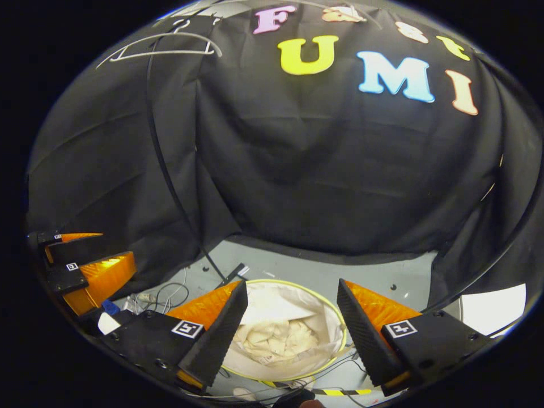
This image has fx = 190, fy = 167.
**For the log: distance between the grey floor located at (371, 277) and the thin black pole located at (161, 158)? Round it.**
41 inches

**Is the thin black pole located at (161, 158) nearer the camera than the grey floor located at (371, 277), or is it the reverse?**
the thin black pole

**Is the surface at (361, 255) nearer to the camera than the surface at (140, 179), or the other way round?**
the surface at (140, 179)

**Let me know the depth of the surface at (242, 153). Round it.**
32 inches

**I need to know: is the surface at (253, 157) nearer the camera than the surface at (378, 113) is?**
no

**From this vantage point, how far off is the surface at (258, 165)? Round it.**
33 inches

